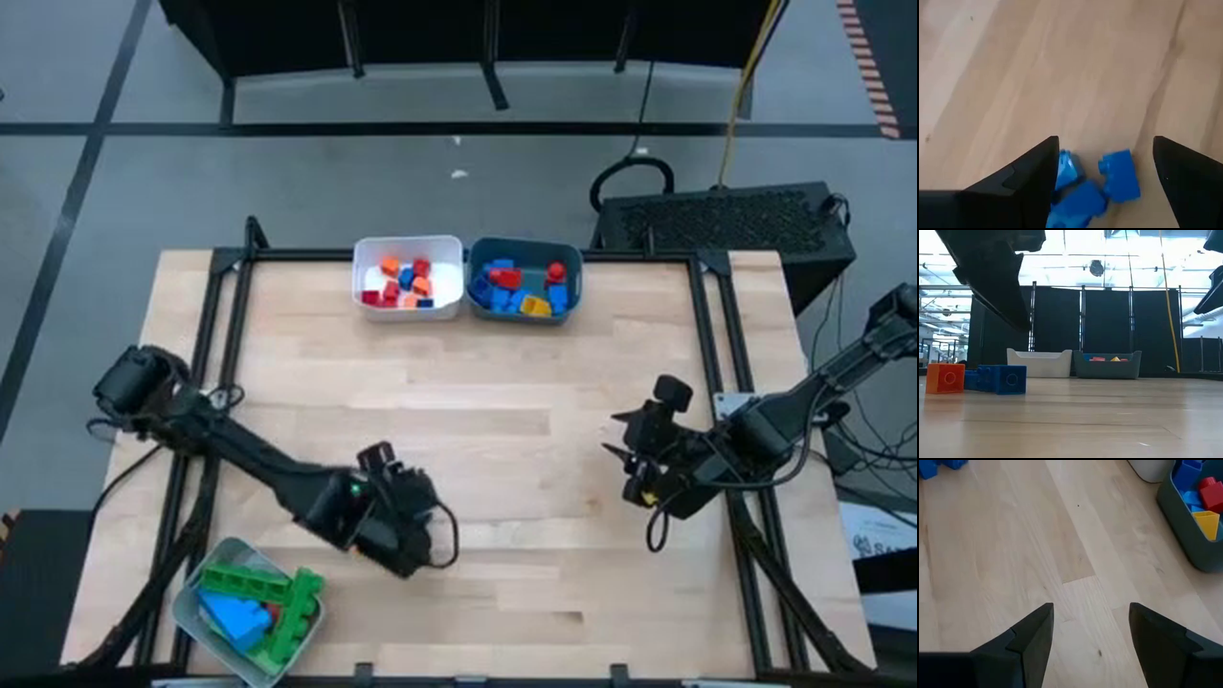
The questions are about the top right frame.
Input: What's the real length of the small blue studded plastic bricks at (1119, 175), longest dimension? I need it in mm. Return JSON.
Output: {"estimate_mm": 34}
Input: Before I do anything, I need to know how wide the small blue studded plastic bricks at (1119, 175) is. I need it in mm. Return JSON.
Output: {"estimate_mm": 22}
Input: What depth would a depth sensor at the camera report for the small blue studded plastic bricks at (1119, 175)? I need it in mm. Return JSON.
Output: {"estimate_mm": 151}
